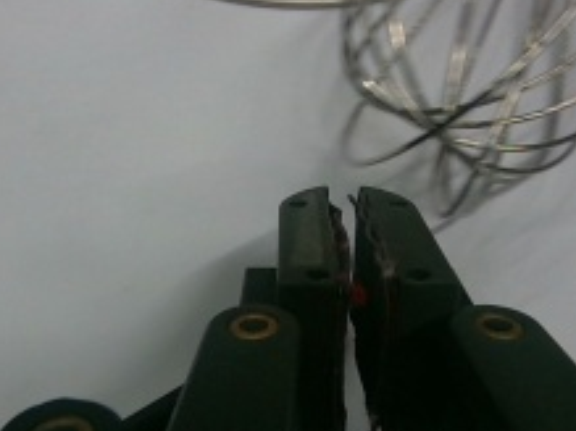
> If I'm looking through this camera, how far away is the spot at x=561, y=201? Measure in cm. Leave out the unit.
13.0
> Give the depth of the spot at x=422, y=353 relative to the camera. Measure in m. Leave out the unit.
0.076
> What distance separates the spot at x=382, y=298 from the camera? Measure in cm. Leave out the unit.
7.8
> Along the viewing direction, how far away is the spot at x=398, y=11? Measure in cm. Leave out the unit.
16.0
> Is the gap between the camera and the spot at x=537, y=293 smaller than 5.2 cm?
no
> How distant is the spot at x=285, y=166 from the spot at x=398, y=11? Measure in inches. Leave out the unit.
2.4
